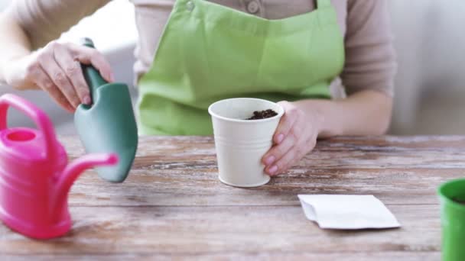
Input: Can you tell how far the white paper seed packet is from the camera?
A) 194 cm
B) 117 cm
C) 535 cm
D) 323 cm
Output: B
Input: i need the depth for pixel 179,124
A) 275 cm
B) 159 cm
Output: B
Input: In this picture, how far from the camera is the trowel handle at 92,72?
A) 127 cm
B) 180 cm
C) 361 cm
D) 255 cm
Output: A
